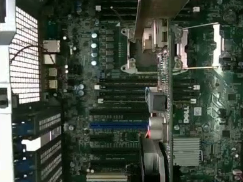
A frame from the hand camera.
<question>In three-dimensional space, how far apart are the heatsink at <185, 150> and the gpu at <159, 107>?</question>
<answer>26.5 centimetres</answer>
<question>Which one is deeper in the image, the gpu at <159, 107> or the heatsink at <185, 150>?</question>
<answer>The heatsink</answer>
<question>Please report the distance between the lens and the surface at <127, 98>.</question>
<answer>38.2 centimetres</answer>
